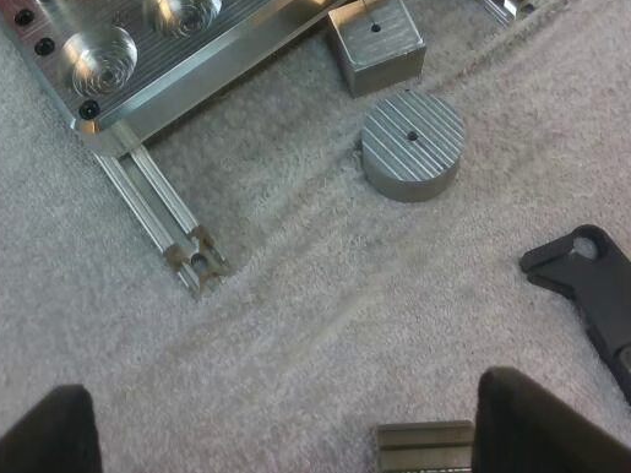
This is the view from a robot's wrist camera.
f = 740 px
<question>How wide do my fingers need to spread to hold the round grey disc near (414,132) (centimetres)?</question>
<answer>4.8 cm</answer>
